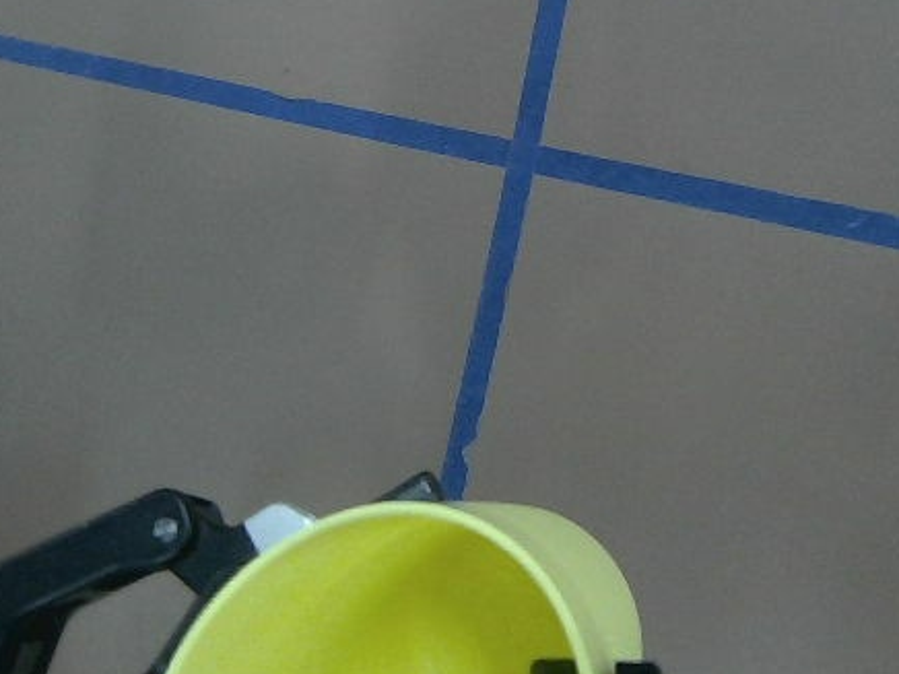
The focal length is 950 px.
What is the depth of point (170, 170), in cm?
37.2
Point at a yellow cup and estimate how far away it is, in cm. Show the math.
Position in the image: (392, 600)
Opposite edges: (213, 600), (631, 600)
Size in the image = 631 - 213 = 418 px
Physical size ≈ 7.8 cm
Depth = focal length * physical size / size in the image = 950 * 7.8 / 418 = 17.7 cm
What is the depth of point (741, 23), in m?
0.305
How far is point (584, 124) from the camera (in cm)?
32.0
